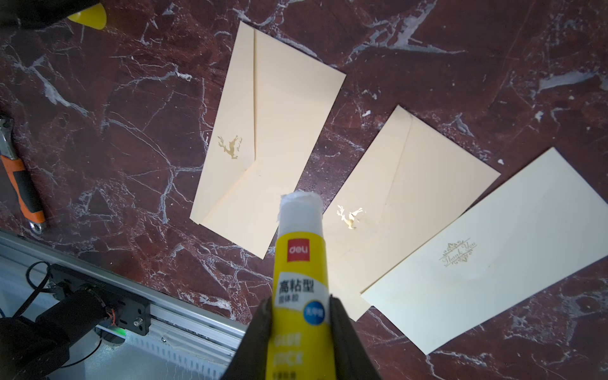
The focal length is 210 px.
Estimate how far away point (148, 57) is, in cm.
23.2
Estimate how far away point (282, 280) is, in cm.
8.8
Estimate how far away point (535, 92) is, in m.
0.172
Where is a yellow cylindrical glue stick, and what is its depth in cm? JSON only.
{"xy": [300, 343], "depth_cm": 7.0}
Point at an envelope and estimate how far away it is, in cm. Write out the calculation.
Position in the image: (281, 89)
Edges: (211, 230), (293, 48)
Apparent size = √((293 - 211)² + (230 - 48)²) = 200 px
True size ≈ 22.0 cm
Distance from the camera = focal length × true size / apparent size = 210 × 22.0 / 200 = 23.1 cm
